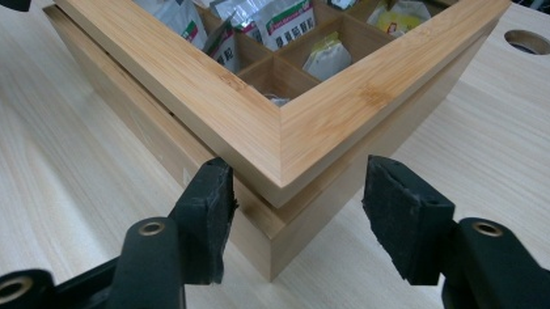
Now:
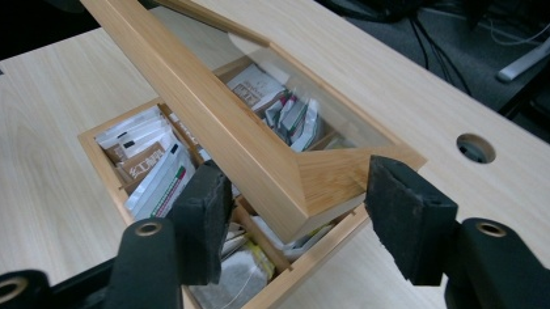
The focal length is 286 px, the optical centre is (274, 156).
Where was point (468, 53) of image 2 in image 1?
hidden
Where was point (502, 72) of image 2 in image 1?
hidden
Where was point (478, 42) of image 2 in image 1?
hidden
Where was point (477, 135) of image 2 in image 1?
[525, 31]
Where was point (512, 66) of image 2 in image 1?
hidden
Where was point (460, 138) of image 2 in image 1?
[507, 36]
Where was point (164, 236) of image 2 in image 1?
on the gripper
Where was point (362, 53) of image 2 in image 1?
out of view
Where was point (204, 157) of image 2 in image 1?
[222, 15]
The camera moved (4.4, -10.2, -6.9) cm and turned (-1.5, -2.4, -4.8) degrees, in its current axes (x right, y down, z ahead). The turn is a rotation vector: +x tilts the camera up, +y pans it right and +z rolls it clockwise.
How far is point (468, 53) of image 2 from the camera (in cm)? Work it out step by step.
Match in image 1: hidden, so can't triangulate
Estimated depth ≈ 154.4 cm
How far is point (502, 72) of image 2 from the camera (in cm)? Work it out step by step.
Match in image 1: hidden, so can't triangulate
Estimated depth ≈ 141.0 cm
